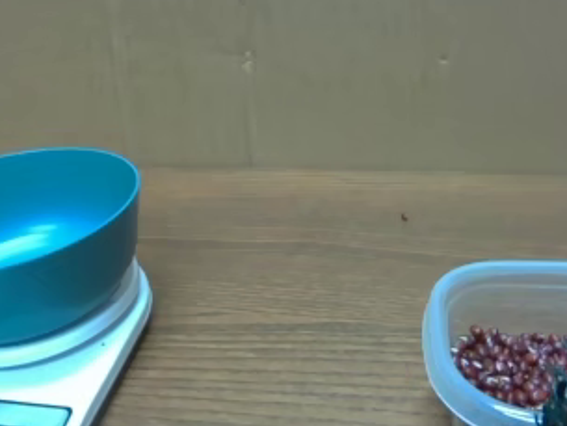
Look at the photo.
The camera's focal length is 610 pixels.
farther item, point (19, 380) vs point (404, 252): Point (404, 252)
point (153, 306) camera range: 43.5 centimeters
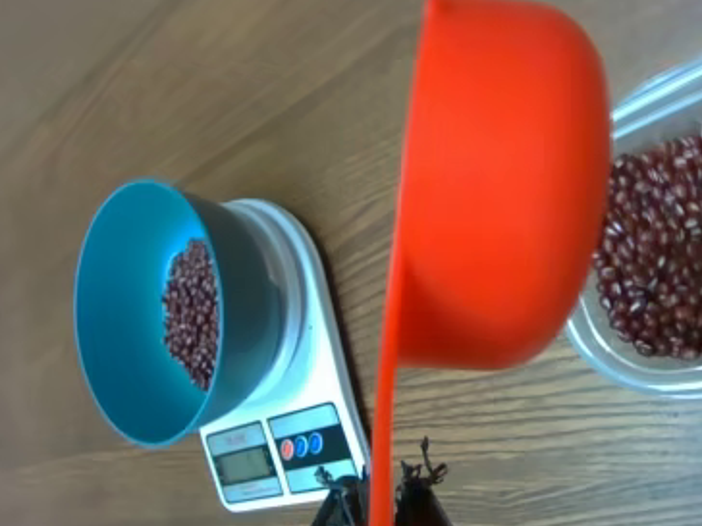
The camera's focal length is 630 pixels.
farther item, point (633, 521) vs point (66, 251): Point (66, 251)
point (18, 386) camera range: 74.9 centimeters
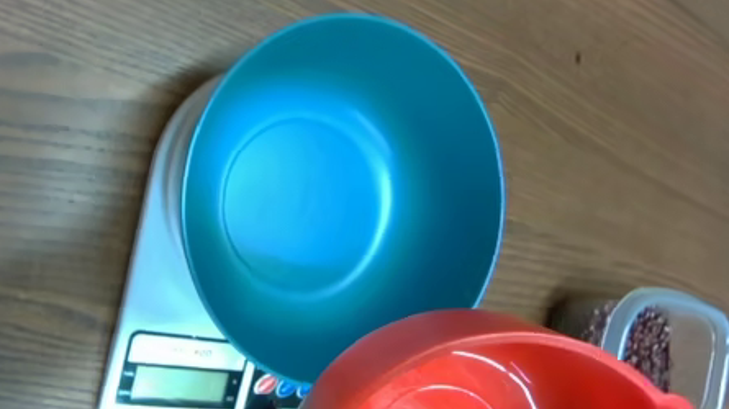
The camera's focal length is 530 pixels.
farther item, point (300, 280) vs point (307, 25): Point (300, 280)
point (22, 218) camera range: 24.8 centimeters
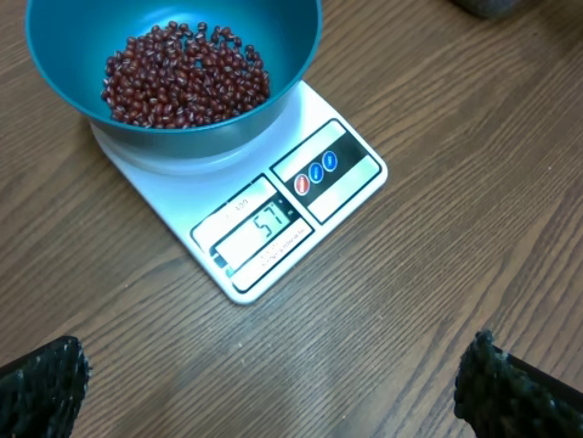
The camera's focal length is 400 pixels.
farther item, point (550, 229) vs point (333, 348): Point (550, 229)
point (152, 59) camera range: 27.6 centimeters
